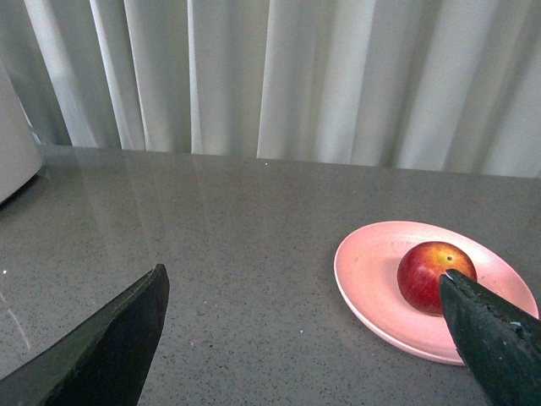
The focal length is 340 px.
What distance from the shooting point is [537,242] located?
509mm

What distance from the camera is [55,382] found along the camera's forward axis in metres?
0.06

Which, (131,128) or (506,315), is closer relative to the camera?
(506,315)

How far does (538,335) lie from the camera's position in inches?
2.76

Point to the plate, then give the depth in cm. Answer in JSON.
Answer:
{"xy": [372, 280], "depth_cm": 42.8}

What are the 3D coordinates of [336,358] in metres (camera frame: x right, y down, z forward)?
(0.067, 0.152, 0.340)

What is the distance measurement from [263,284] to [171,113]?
1.582 feet

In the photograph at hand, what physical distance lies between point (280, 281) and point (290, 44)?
430 millimetres

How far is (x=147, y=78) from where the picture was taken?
0.68 meters

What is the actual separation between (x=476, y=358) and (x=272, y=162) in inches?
26.96

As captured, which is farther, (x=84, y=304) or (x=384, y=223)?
(x=384, y=223)

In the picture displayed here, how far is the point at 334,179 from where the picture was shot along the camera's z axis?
68.1cm

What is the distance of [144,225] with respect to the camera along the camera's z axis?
0.54 metres

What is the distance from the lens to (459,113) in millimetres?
640

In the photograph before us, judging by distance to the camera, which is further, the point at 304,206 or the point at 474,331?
the point at 304,206

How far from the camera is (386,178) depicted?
2.249ft

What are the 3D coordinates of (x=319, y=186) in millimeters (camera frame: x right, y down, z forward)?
(95, -42, 655)

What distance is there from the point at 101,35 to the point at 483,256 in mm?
743

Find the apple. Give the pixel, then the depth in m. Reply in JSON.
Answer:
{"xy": [431, 272], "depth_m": 0.356}
